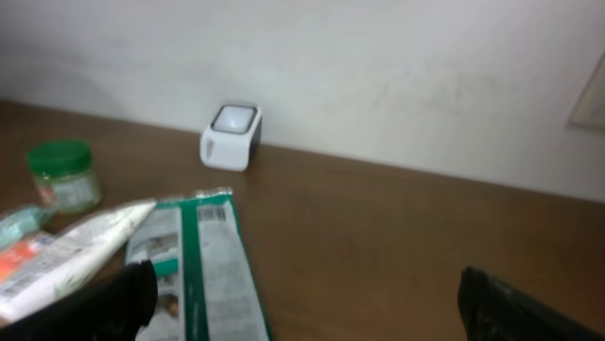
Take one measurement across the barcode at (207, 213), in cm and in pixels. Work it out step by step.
Real size ~ 3.5 cm
Endpoints: (198, 213), (224, 213)
Apparent size = 224 - 198 = 26 px
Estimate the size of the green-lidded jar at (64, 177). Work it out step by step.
Real size ~ 10.1 cm
Endpoints: (55, 140), (73, 213)
Apparent size = sqrt((73 - 55)**2 + (213 - 140)**2) = 75 px
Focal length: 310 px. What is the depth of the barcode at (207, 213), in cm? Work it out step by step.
Depth = focal length * real size / apparent size = 310 * 3.5 / 26 = 41.7 cm
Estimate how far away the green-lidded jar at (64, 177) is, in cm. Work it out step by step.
Depth = focal length * real size / apparent size = 310 * 10.1 / 75 = 41.7 cm
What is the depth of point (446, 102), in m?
0.553
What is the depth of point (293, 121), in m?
0.645
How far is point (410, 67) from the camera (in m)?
0.541
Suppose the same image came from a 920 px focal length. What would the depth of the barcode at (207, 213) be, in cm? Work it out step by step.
Depth = focal length * real size / apparent size = 920 * 3.5 / 26 = 123.8 cm
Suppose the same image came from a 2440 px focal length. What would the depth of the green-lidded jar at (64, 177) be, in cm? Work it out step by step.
Depth = focal length * real size / apparent size = 2440 * 10.1 / 75 = 328.6 cm
